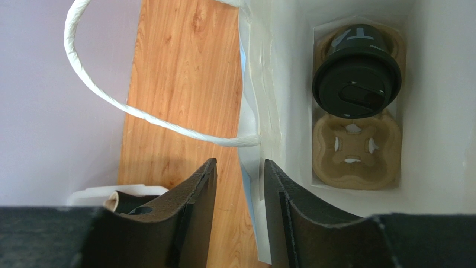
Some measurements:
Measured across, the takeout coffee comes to eighty-three millimetres.
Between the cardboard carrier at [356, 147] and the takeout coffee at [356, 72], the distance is one hundred forty-nine millimetres.
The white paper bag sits one hundred ninety-eight millimetres from the camera.
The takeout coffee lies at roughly two hundred forty-one millimetres from the camera.
